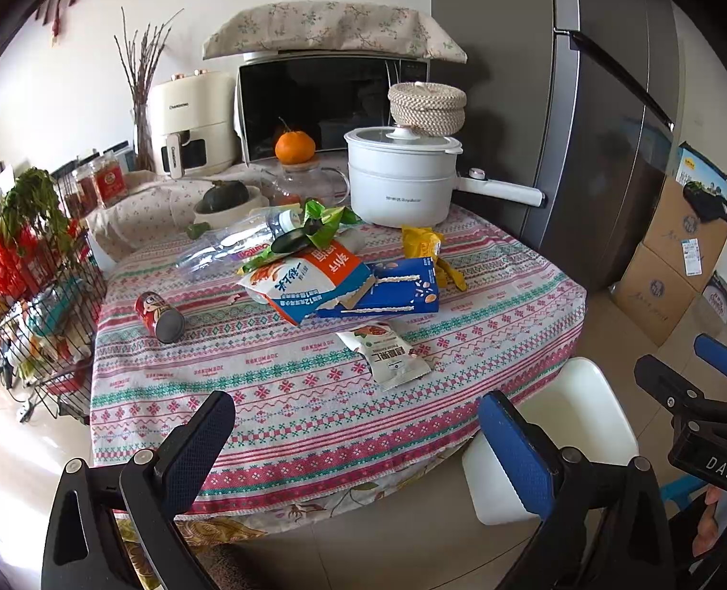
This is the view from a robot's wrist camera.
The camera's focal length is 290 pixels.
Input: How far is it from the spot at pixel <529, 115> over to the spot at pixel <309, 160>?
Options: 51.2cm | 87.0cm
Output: 51.2cm
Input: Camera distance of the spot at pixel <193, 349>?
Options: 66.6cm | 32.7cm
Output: 32.7cm
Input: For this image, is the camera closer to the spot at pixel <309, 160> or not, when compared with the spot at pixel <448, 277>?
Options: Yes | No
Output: No
